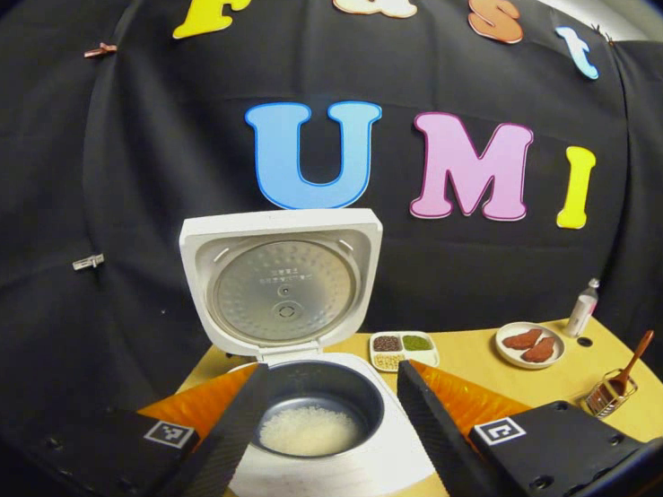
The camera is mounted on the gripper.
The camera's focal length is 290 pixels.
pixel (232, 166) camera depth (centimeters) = 63.5
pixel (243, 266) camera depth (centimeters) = 32.7
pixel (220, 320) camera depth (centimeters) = 35.4
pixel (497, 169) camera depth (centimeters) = 63.6
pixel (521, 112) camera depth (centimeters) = 57.5
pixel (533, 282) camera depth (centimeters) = 75.9
